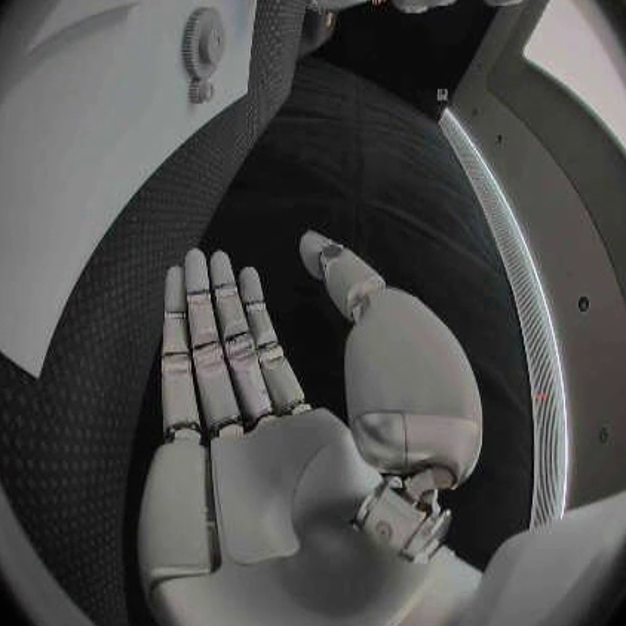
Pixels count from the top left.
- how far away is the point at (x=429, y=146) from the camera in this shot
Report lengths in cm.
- From the viewpoint of this photo, the point at (x=429, y=146) is 160.5cm away.
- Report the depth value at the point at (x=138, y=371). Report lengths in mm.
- From the viewpoint of this photo, the point at (x=138, y=371) is 173mm away.
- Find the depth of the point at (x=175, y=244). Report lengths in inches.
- Along the camera's viewing axis, the point at (x=175, y=244) is 8.3in out.
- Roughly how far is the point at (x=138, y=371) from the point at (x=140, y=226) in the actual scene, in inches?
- A straight line from the point at (x=138, y=371) to the point at (x=140, y=226) would be 5.1in long.
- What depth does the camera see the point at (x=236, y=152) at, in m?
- The depth of the point at (x=236, y=152) is 0.317m.
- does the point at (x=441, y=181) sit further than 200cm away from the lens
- no
